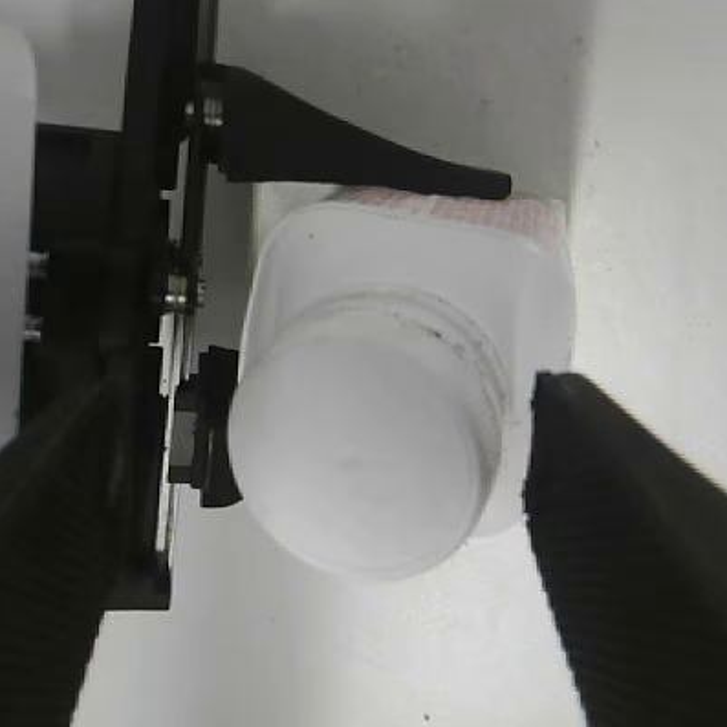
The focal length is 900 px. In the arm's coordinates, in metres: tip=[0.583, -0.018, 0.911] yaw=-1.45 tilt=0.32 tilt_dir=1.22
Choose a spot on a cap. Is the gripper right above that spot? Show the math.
Cap: at (361, 442)
Spot straight below the gripper: (329, 443)
Offset right in the image ≈ 0.004 m
Offset up in the image ≈ 0.001 m
Image right, in the arm's axes = (cos(yaw), sin(yaw)) = (cos(-1.45), sin(-1.45)) = (0.121, -0.993)
Image up, in the arm's axes = (-sin(yaw), cos(yaw)) = (0.993, 0.121)
Move = offset right · image right + offset up · image up = 0.004 · (0.121, -0.993) + 0.001 · (0.993, 0.121) = (0.001, -0.004) m
Goal = tip + move = (0.583, -0.018) + (0.001, -0.004) = (0.584, -0.022) m
Length of the move = √(0.001² + (-0.004)²) = 0.004 m
Lined up (within 0.02 m)? 0.004 < 0.02, so yes
